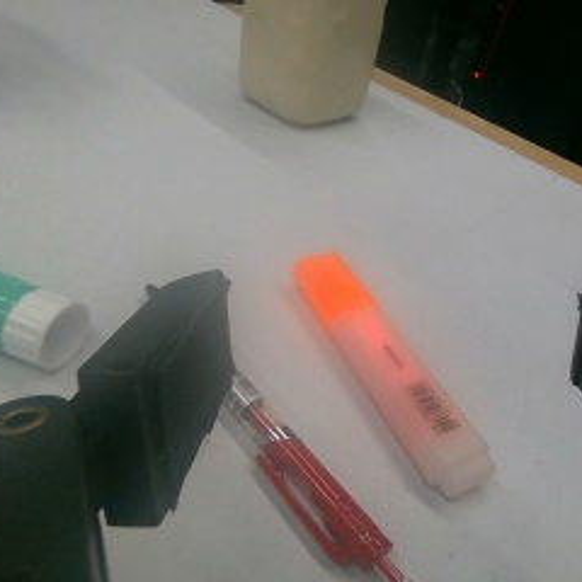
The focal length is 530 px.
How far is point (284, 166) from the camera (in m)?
0.338
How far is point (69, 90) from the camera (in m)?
0.356
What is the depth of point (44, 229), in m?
0.241
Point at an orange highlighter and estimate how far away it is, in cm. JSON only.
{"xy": [442, 442], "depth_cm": 17.8}
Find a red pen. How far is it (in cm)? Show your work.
Pixel: (347, 537)
Edge pixels: (289, 505), (327, 471)
Size in the image = √((327 − 289)² + (505 − 471)²) = 51 px
Real size ≈ 1.5 cm
Depth = focal length × real size ÷ size in the image = 530 × 1.5 ÷ 51 = 15.6 cm
